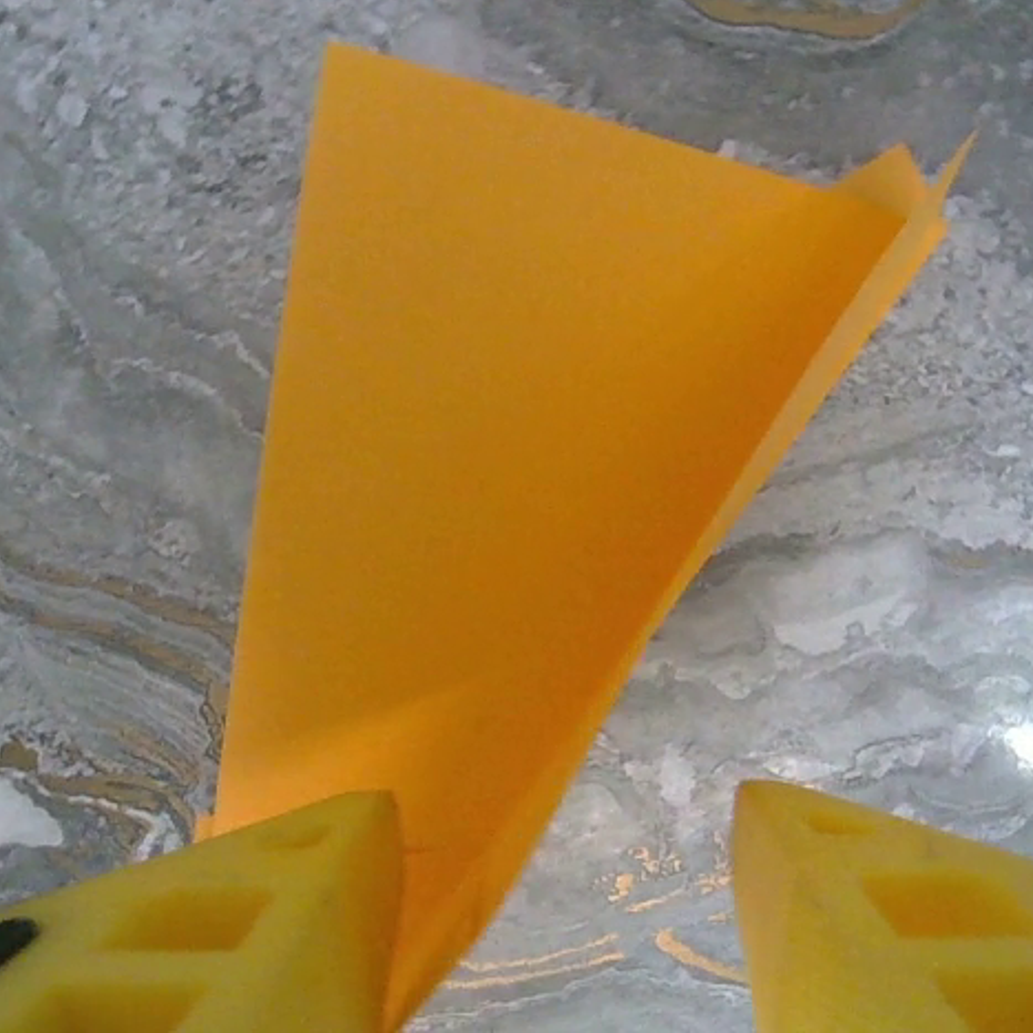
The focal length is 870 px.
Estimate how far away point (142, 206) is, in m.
0.11
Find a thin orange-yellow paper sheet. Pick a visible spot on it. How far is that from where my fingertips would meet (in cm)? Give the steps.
Where the fingertips would meet: at (570, 830), depth ~ 9.3 cm
Thin orange-yellow paper sheet: at (569, 326), depth ~ 11.6 cm
Forward = object depth - fingertip depth = 11.6 - 9.3 = 2.3 cm
Right of the fingertips ~ 0.0 cm
Down from the fingertips ~ -5.9 cm
Distance = sqrt(forward**2 + right**2 + down**2) = sqrt(2.3**2 + 0.0**2 + (-5.9)**2) = 6.3 cm
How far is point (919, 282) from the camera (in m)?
0.12
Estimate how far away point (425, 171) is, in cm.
11.3
